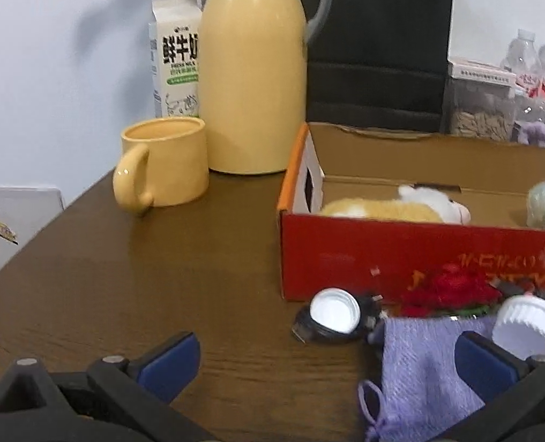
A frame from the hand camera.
Would you say the purple pouch @ column 425, row 369 is behind the surface at column 265, row 381, depth-wise, from the camera's view? Write 1 for yes and 0 for no.
Answer:
0
What's the camera depth reading for the counter @ column 117, row 286 (millimeters)? Roughly is fine. Answer in a sentence.
Answer:
The estimated depth of the counter @ column 117, row 286 from the camera is 306 mm.
How far back is the surface at column 337, row 94 relative to the surface at column 319, row 144, as seen by the camera (millimeters)? Roughly is fine. Answer in a sentence.
Answer:
Seen from the camera, the surface at column 337, row 94 lies further off than the surface at column 319, row 144 by about 133 mm.
The surface at column 158, row 167 — depth (millimeters)? Roughly is fine. Answer in a sentence.
Answer:
The z-distance from the camera to the surface at column 158, row 167 is 404 mm.
Looking at this photo, would you say the surface at column 502, row 211 is nearer to the camera than the surface at column 437, row 247? Write 1 for yes and 0 for no.
Answer:
0
